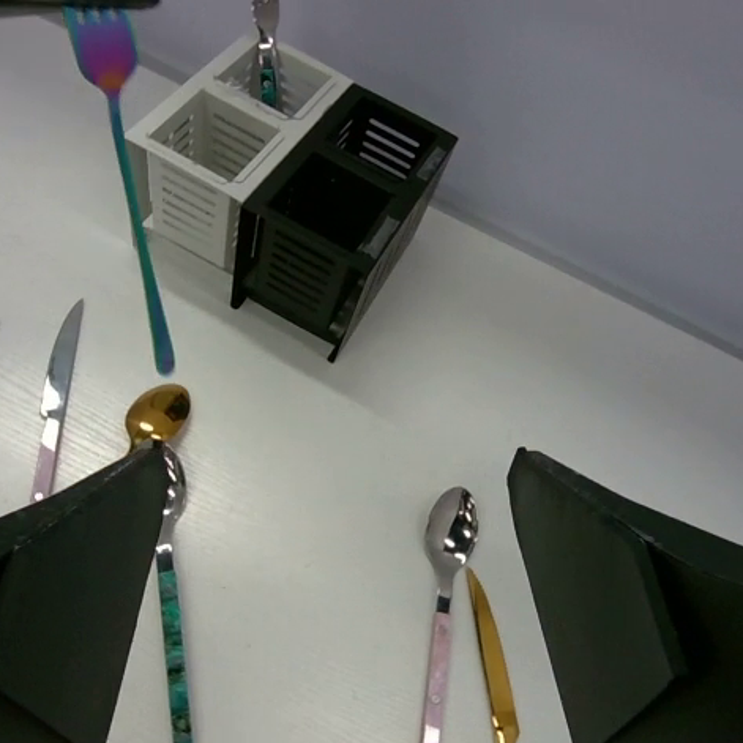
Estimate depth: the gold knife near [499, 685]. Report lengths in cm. ~44.3 cm.
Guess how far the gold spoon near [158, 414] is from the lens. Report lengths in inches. ~19.2 in.
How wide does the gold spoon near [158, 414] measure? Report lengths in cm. ~5.2 cm.
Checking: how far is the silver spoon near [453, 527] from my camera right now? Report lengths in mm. ~474 mm.
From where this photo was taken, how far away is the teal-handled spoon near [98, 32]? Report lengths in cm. ~23.7 cm.
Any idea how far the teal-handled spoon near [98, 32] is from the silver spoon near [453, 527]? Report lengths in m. ~0.388 m.
